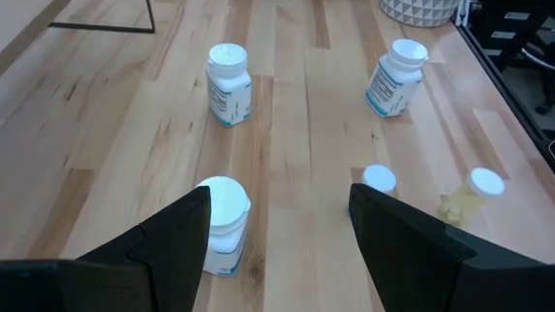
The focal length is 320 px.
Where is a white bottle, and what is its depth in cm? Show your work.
Pixel: (397, 75)
Edges: (378, 113), (414, 41)
Apparent size = sqrt((414 - 378)**2 + (113 - 41)**2) = 80 px
Real size ~ 9.2 cm
Distance = focal length * real size / apparent size = 320 * 9.2 / 80 = 36.8 cm
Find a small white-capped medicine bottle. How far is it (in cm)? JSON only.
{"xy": [227, 193], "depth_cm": 21.8}
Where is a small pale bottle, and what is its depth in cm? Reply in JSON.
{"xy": [481, 188], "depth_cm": 25.9}
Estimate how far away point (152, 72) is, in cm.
43.0
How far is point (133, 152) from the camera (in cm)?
34.1
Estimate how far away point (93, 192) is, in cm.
30.7
